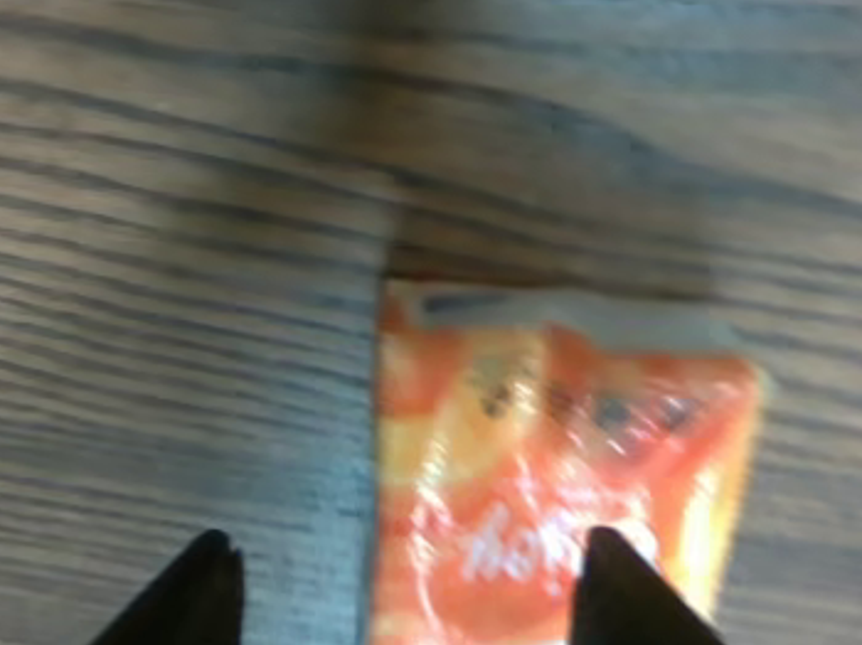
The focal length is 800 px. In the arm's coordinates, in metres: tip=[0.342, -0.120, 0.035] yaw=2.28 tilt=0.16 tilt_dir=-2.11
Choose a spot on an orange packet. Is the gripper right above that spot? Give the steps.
Orange packet: pixel (572, 400)
Spot straight below the gripper: (399, 466)
Error right in the picture ≈ 0.025 m
Error up in the picture ≈ 0.013 m
Picture right, in the arm's axes = (cos(yaw), sin(yaw)) = (cos(2.28), sin(2.28)) = (-0.651, 0.759)
Picture up, in the arm's axes = (-sin(yaw), cos(yaw)) = (-0.759, -0.651)
Move = error right × picture right + error up × picture up = 0.025 × (-0.651, 0.759) + 0.013 × (-0.759, -0.651) = (-0.026, 0.011) m
New position = tip + move = (0.342, -0.120) + (-0.026, 0.011) = (0.316, -0.109) m
Length of the move = √((-0.026)² + 0.011²) = 0.028 m
Lined up (within 0.02 m)? 0.028 ≥ 0.02, so no
